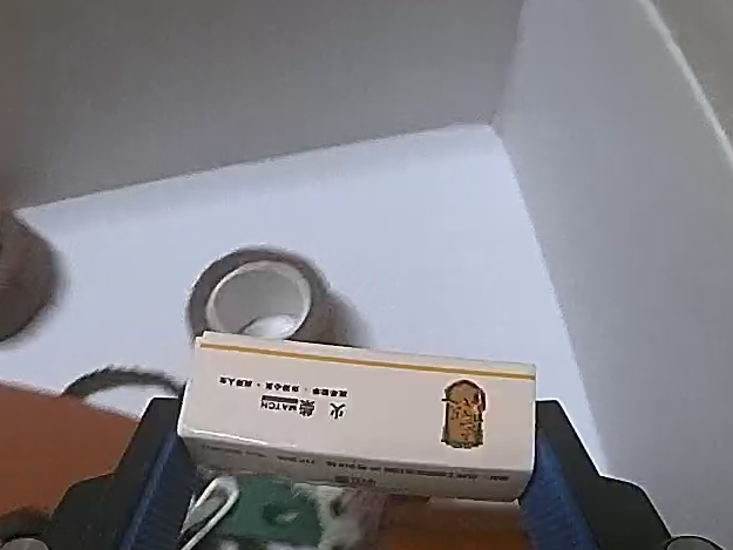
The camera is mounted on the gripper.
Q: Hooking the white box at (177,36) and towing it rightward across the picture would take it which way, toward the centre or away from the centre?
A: toward the centre
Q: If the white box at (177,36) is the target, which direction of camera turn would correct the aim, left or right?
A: left
